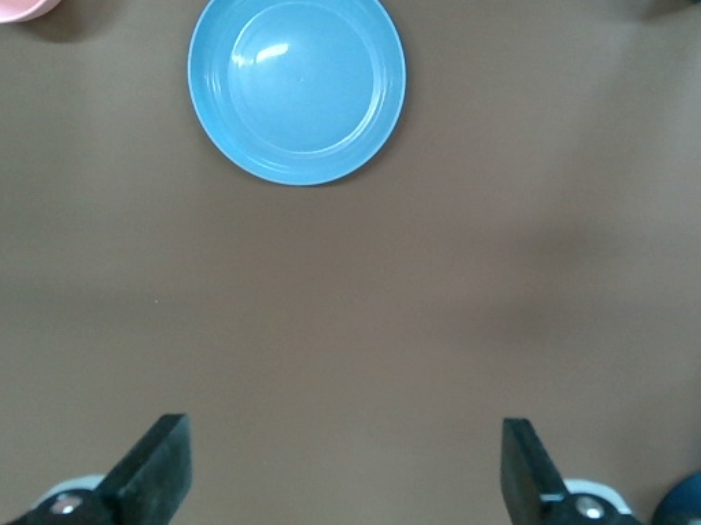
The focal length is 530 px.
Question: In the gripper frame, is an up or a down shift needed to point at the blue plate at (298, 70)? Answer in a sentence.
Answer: In the gripper frame, the vertical direction toward the blue plate at (298, 70) is up.

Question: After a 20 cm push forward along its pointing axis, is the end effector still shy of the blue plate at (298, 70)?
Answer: yes

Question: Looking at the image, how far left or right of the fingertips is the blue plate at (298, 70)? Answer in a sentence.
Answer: The arm's lateral step to align the jaws with the blue plate at (298, 70) is 2.7 in to the left.

